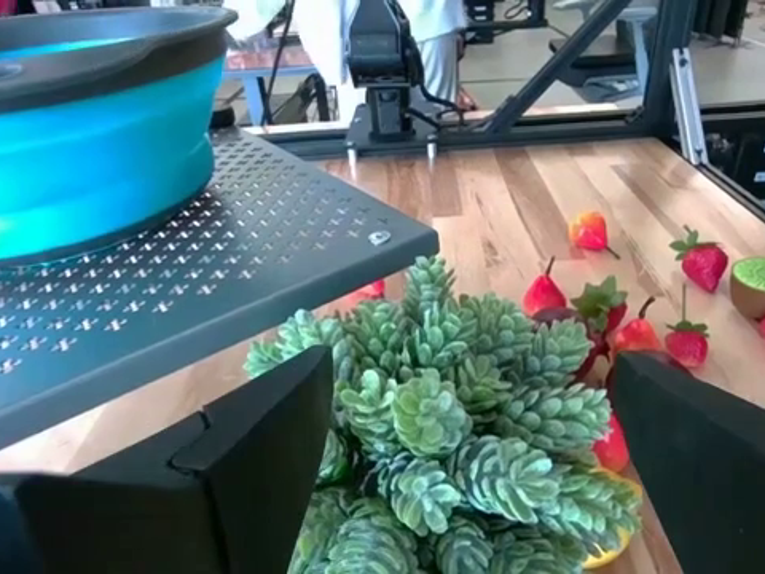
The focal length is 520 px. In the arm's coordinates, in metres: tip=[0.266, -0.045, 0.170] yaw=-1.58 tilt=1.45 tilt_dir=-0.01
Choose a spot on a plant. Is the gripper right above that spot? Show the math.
Plant: pixel (459, 493)
Spot straight below the gripper: (474, 554)
Offset right in the picture ≈ -0.004 m
Offset up in the picture ≈ 0.007 m
Picture right, in the arm's axes = (cos(yaw), sin(yaw)) = (cos(-1.58), sin(-1.58)) = (-0.009, -1.000)
Picture up, in the arm's axes = (-sin(yaw), cos(yaw)) = (1.000, -0.009)
Move = offset right · picture right + offset up · picture up = -0.004 · (-0.009, -1.000) + 0.007 · (1.000, -0.009) = (0.007, 0.004) m
Goal = tip + move = (0.266, -0.045) + (0.007, 0.004) = (0.273, -0.041) m
Distance to move = √(0.007² + 0.004²) = 0.008 m
Lined up (within 0.02 m)? 0.008 < 0.02, so yes
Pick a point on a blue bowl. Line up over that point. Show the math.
Blue bowl: pixel (66, 80)
Spot straight below the gripper: (474, 554)
Offset right in the picture ≈ -0.117 m
Offset up in the picture ≈ 0.075 m
Picture right, in the arm's axes = (cos(yaw), sin(yaw)) = (cos(-1.58), sin(-1.58)) = (-0.009, -1.000)
Picture up, in the arm's axes = (-sin(yaw), cos(yaw)) = (1.000, -0.009)
Move = offset right · picture right + offset up · picture up = -0.117 · (-0.009, -1.000) + 0.075 · (1.000, -0.009) = (0.076, 0.116) m
Goal = tip + move = (0.266, -0.045) + (0.076, 0.116) = (0.342, 0.071) m
Distance to move = √(0.076² + 0.116²) = 0.139 m
Lined up before moving (within 0.02 m)? 0.139 ≥ 0.02, so no
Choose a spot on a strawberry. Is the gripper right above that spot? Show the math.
Strawberry: pixel (703, 257)
Spot straight below the gripper: (474, 554)
Offset right in the picture ≈ 0.205 m
Offset up in the picture ≈ 0.290 m
Picture right, in the arm's axes = (cos(yaw), sin(yaw)) = (cos(-1.58), sin(-1.58)) = (-0.009, -1.000)
Picture up, in the arm's axes = (-sin(yaw), cos(yaw)) = (1.000, -0.009)
Move = offset right · picture right + offset up · picture up = 0.205 · (-0.009, -1.000) + 0.290 · (1.000, -0.009) = (0.288, -0.208) m
Goal = tip + move = (0.266, -0.045) + (0.288, -0.208) = (0.554, -0.253) m
Distance to move = √(0.288² + (-0.208)²) = 0.355 m
Lined up (within 0.02 m)? 0.355 ≥ 0.02, so no
